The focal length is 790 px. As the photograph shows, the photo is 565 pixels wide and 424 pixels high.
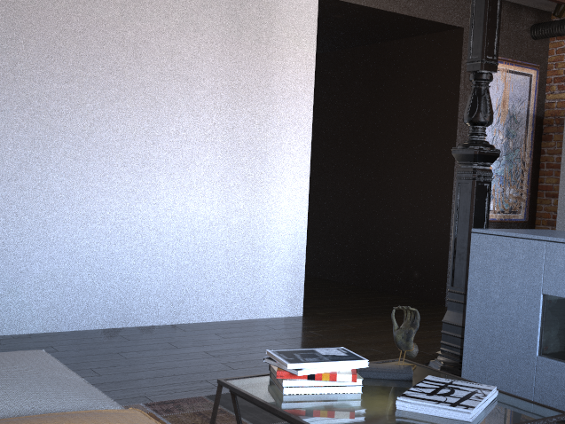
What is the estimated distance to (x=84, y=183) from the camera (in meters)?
5.12

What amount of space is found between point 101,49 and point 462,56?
3.16 m

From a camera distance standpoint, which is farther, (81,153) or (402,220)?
(402,220)

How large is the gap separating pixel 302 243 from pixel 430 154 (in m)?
1.75

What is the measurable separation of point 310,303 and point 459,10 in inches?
110

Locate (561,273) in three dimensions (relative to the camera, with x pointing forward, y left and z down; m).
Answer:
(3.52, -1.27, 0.28)

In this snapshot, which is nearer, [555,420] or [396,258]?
[555,420]

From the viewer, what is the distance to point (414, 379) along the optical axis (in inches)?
100

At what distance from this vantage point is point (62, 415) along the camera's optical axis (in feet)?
6.82

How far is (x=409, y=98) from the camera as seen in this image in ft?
24.1

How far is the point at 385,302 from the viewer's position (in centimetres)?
696

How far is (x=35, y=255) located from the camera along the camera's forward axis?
498 cm

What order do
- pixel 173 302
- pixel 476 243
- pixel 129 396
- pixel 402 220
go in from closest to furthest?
1. pixel 129 396
2. pixel 476 243
3. pixel 173 302
4. pixel 402 220

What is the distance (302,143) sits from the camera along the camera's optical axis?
234 inches

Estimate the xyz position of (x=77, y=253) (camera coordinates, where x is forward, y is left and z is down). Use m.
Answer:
(5.12, 1.30, 0.27)

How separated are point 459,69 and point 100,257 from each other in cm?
349

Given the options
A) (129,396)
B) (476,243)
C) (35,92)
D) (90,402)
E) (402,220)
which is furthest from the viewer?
(402,220)

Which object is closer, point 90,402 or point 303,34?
point 90,402

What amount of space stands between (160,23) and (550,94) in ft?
12.6

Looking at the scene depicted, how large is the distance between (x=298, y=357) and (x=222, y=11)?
3.69 metres

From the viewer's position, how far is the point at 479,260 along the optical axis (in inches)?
156

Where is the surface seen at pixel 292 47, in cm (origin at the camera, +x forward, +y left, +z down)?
(586, -8, -120)

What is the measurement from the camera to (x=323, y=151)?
8.52 m
